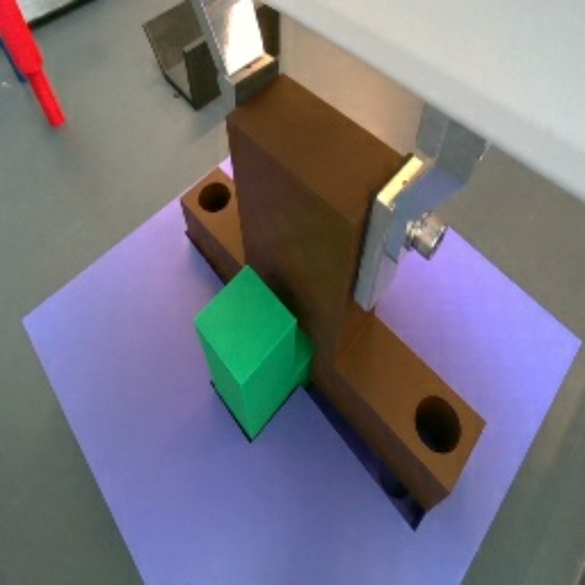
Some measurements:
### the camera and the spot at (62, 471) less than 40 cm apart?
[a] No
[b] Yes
b

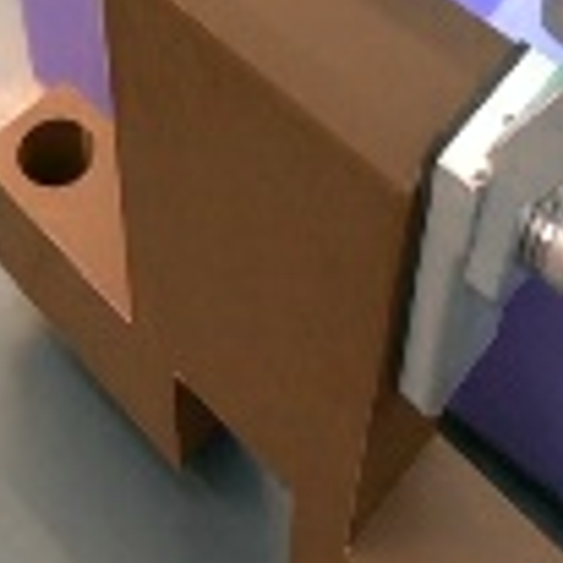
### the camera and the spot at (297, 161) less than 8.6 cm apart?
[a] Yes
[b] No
b

